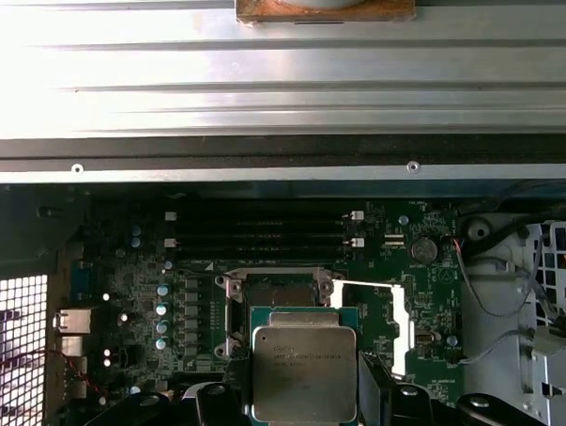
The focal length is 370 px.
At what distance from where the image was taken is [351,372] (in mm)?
144

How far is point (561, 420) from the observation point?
0.673ft

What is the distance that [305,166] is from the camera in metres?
0.151

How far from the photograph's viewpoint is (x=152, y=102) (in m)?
0.331

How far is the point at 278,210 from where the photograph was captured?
0.298 metres

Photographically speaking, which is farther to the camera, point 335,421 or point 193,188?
point 193,188

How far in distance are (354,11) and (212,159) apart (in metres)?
0.251

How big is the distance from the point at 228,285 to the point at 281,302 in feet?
0.141

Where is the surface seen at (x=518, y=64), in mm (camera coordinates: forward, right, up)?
(327, 210, 132)

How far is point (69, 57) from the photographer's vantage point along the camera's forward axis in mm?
335

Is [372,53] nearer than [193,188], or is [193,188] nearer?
[193,188]

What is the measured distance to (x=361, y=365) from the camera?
13.9 centimetres

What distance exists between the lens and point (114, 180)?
15.2 centimetres

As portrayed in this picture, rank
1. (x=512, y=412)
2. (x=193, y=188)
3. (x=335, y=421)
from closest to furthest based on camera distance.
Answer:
(x=512, y=412) → (x=335, y=421) → (x=193, y=188)

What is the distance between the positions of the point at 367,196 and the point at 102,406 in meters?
0.260

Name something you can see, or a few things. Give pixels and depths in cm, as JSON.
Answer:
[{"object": "cpu", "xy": [303, 371], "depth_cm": 14.4}]

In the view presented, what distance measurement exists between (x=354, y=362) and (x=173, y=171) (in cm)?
10.5

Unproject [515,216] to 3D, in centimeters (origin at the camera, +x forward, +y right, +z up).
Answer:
(31.2, 19.7, -0.3)
